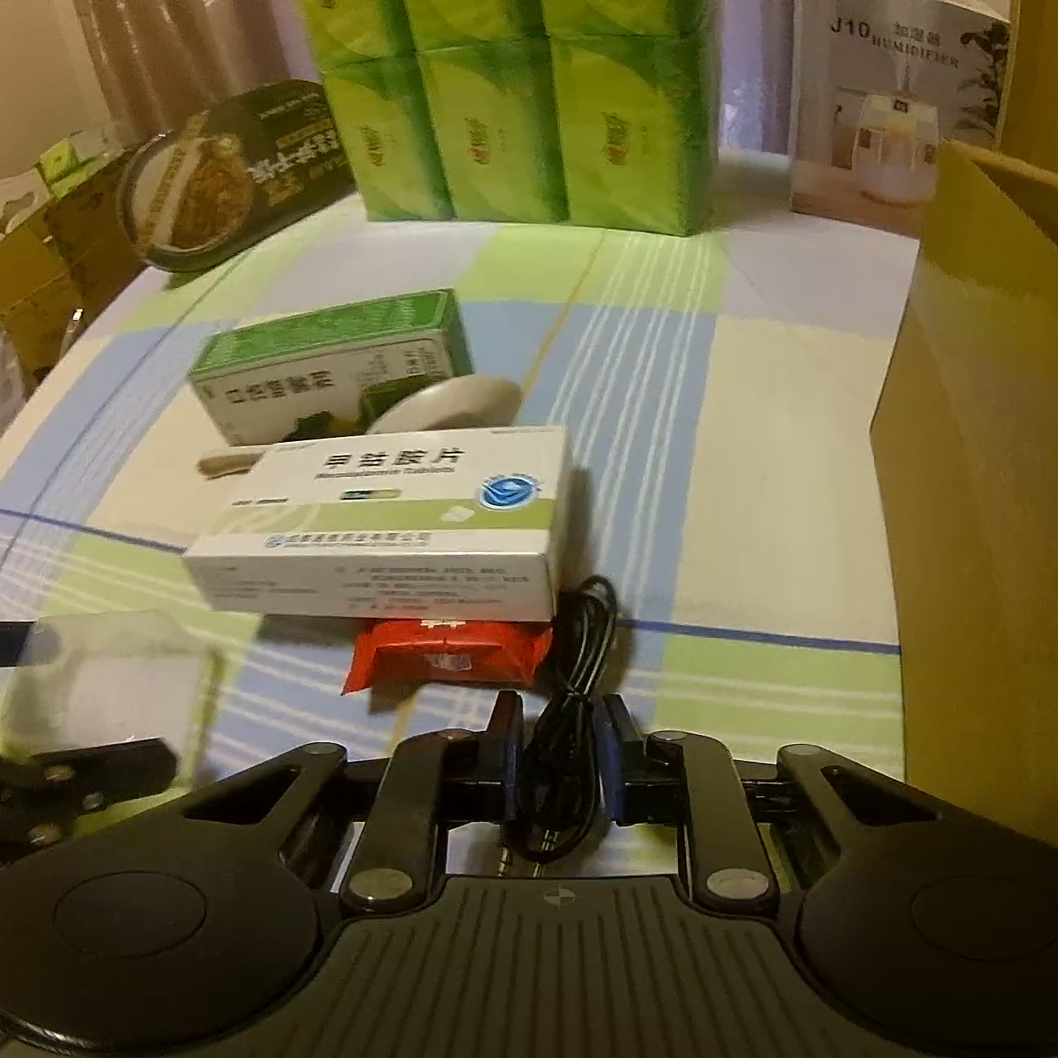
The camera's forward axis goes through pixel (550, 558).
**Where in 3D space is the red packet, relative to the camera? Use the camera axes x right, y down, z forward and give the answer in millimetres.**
(-46, 24, 173)

